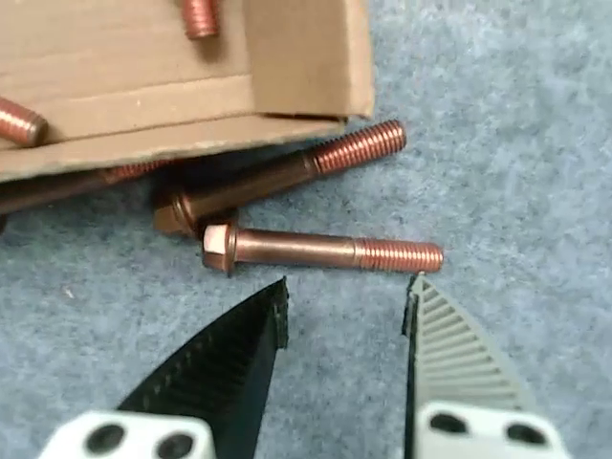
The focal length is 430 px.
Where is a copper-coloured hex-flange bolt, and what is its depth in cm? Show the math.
Pixel: (184, 207)
Edges: (155, 222), (406, 141)
Apparent size = sqrt((406 - 155)**2 + (222 - 141)**2) = 264 px
True size ~ 7.5 cm
Distance = focal length * true size / apparent size = 430 * 7.5 / 264 = 12.2 cm
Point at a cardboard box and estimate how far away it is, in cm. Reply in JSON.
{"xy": [126, 91], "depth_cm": 12.0}
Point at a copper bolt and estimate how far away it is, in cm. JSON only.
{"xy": [198, 13], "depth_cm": 10.6}
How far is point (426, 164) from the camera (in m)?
0.133
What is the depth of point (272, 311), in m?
0.120
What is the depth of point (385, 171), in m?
0.133
